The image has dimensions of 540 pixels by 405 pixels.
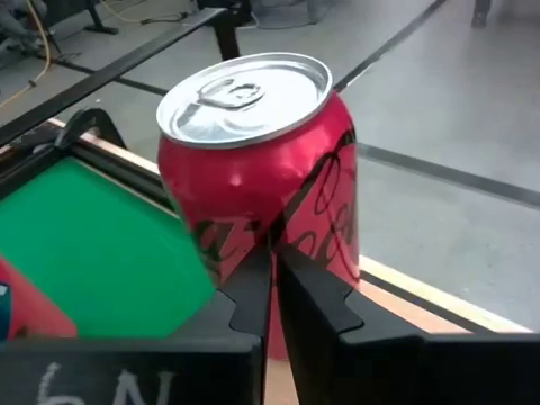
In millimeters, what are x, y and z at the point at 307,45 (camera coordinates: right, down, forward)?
(258, -1102, 2583)

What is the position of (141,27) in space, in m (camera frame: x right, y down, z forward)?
(-1.285, -1.739, 3.528)

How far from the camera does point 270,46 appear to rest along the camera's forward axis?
270.3 cm

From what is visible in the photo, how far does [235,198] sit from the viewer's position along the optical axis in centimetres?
10.1

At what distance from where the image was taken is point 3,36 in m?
3.641

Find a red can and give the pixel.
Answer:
[303, 242]

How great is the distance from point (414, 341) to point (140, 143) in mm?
2126

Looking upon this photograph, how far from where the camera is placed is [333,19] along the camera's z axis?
282.0 cm

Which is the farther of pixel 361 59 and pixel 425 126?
pixel 361 59

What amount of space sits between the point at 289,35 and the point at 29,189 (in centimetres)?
272.5

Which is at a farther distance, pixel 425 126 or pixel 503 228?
pixel 425 126

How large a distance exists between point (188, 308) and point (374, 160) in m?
1.436

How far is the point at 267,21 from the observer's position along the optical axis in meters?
2.987

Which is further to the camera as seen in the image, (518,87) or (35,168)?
(518,87)

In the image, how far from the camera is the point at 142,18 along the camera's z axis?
3.743m

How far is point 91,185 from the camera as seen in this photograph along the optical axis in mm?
383

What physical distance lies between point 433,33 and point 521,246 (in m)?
1.689

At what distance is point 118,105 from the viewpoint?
7.965 ft
